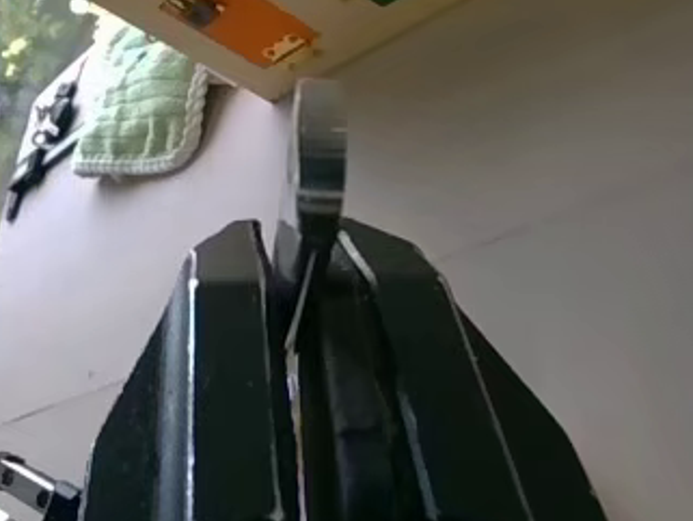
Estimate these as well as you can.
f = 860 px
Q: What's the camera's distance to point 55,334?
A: 61.5 cm
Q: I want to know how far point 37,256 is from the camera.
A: 69.3 cm
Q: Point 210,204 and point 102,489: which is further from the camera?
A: point 210,204
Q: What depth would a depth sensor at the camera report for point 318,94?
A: 7.5 cm
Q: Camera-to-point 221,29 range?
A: 42.5 cm
